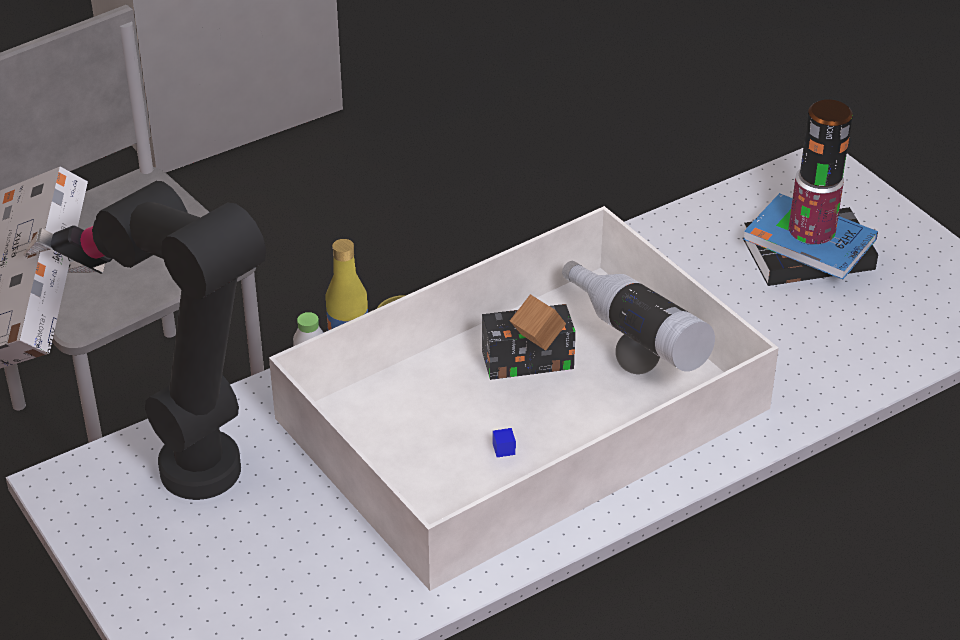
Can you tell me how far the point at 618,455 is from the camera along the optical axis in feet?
8.559

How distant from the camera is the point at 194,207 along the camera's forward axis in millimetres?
3905

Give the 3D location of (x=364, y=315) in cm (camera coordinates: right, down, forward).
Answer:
(-16.7, -0.7, 275.3)

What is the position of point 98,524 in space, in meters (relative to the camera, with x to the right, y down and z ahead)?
(-0.522, 0.280, 2.609)

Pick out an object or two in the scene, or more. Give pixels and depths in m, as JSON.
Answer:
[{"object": "box", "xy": [521, 351], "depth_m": 2.795}, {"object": "cube", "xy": [538, 322], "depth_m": 2.723}]

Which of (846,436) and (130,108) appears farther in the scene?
(130,108)

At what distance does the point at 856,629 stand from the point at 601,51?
6.703 ft

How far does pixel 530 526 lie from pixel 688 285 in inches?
18.78

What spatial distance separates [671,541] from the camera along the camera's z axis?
12.575 ft

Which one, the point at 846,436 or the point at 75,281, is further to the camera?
the point at 75,281

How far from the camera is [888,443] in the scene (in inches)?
159.12

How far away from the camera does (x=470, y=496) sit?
2644 mm

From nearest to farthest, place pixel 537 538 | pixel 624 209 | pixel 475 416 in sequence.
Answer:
pixel 537 538, pixel 475 416, pixel 624 209

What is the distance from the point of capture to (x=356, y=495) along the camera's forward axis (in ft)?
8.560

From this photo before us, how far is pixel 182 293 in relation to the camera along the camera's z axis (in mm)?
2382

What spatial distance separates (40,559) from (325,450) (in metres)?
1.364

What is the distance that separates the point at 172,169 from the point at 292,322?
666 millimetres

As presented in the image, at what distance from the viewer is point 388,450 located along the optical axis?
106.76 inches
